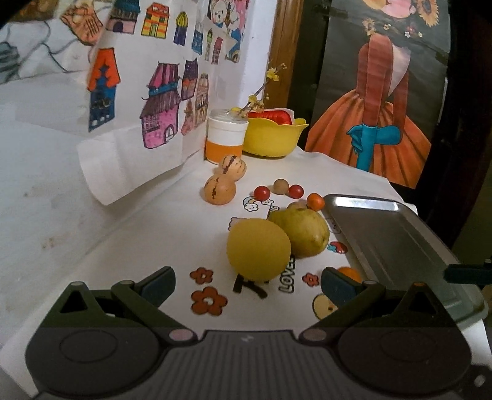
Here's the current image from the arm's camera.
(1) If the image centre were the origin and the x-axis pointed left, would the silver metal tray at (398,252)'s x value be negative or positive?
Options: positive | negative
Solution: negative
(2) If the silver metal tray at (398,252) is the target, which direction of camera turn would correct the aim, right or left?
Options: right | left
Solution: right
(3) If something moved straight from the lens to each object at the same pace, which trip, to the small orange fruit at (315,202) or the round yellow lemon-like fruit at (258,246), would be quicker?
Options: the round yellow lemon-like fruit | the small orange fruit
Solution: the round yellow lemon-like fruit
